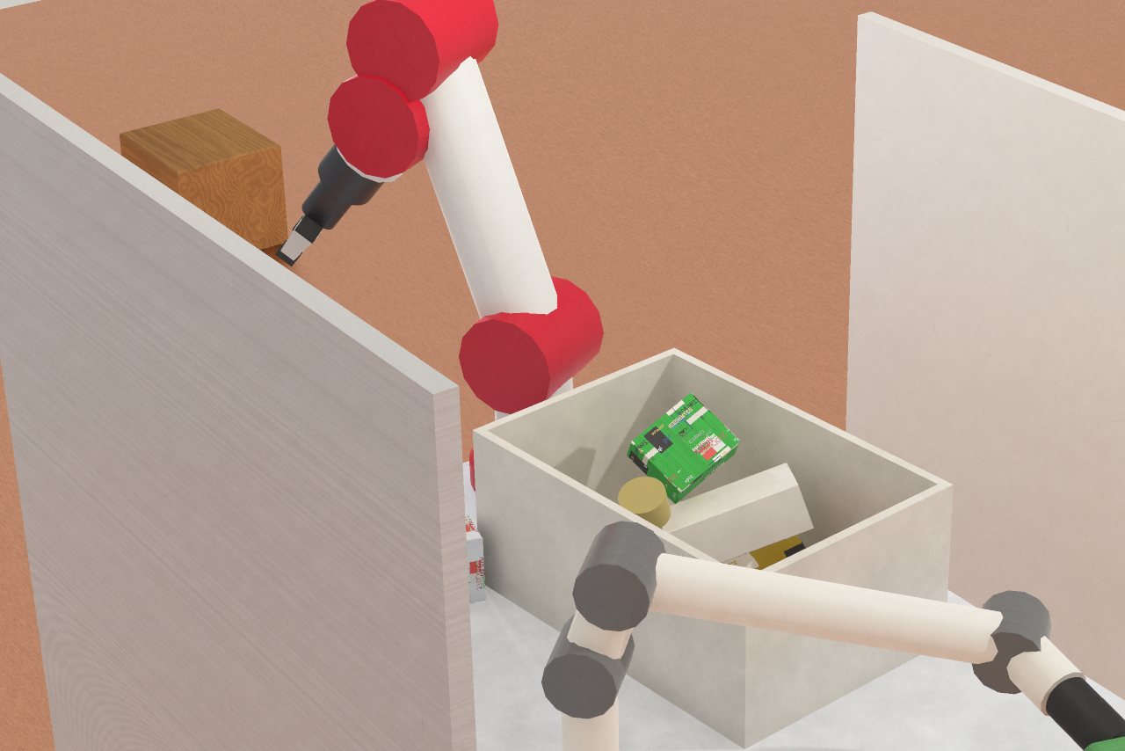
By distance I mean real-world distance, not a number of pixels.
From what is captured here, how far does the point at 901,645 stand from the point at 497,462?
1.624 feet

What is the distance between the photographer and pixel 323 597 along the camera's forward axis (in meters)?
1.911

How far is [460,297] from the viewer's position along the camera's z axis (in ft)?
16.976

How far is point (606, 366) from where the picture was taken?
16.028ft

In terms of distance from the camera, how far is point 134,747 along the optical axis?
93.64 inches

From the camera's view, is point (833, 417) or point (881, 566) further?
point (833, 417)

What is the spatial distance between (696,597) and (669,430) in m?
0.464

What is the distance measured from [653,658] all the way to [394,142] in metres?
0.584

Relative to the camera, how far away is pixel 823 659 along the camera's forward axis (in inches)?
90.42

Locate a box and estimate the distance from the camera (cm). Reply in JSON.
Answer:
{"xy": [742, 515], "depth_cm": 238.6}

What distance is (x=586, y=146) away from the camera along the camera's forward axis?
231.53 inches

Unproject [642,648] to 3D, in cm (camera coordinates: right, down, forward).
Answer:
(7.3, 25.0, 234.2)

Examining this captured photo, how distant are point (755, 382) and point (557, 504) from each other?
246.2 centimetres

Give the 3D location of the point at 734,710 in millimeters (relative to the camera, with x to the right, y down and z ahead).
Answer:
(152, 296, 2259)

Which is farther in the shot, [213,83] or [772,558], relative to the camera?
[213,83]

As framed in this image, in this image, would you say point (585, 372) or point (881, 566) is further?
point (585, 372)

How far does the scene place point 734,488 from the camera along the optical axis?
8.015 ft

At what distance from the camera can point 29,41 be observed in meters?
6.617
